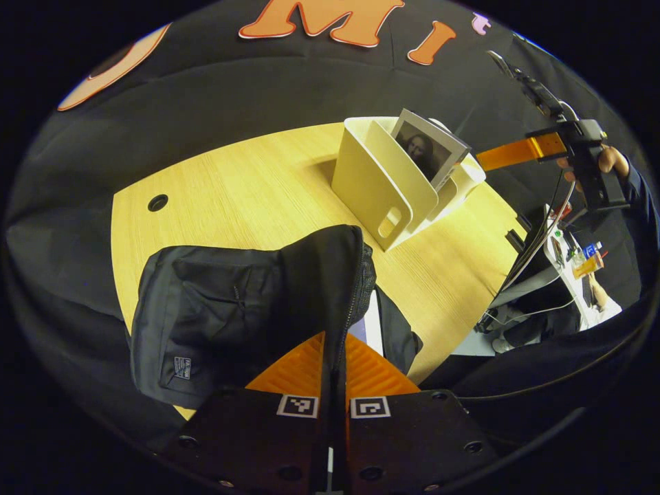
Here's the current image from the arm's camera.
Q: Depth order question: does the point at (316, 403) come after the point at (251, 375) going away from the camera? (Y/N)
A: N.
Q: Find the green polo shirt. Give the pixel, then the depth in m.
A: I don't see a green polo shirt.
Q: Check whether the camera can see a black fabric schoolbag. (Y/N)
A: Y.
